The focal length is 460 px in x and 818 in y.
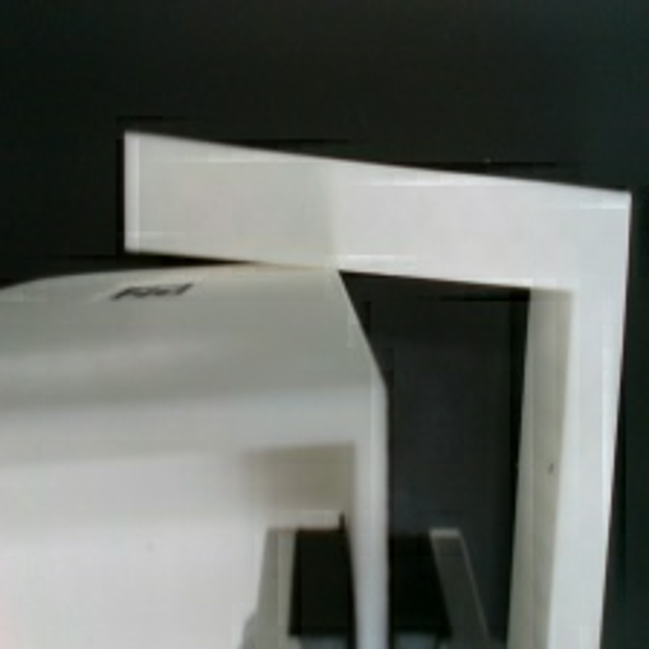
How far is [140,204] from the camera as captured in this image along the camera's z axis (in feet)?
0.476

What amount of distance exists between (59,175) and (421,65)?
138 mm

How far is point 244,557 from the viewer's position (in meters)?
0.150

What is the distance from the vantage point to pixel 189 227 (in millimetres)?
148

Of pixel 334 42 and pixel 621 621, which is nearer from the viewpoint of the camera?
pixel 334 42

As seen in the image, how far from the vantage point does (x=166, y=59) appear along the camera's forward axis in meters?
0.170

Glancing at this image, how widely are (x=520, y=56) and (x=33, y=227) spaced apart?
18.9 cm

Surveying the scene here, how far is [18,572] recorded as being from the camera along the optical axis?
0.145m

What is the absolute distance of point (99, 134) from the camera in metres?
0.170

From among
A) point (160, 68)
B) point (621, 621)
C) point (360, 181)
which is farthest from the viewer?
point (621, 621)

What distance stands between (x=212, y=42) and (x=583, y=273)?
0.140 m

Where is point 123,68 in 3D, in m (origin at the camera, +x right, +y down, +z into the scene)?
(-0.076, -0.052, 0.169)

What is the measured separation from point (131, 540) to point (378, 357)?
0.097 metres

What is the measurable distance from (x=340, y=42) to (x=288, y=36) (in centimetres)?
2.0

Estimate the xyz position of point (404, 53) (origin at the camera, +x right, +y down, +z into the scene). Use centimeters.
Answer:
(2.9, -5.8, 17.6)

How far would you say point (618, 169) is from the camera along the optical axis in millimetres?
186

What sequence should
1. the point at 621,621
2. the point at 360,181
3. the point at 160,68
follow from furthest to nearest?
the point at 621,621, the point at 160,68, the point at 360,181

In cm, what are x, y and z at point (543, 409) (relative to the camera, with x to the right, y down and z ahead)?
(8.2, 2.0, 17.6)

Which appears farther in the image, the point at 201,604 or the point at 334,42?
the point at 334,42

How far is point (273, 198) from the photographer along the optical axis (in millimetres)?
148

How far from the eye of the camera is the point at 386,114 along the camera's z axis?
0.583 feet

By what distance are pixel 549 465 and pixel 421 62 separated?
98 millimetres
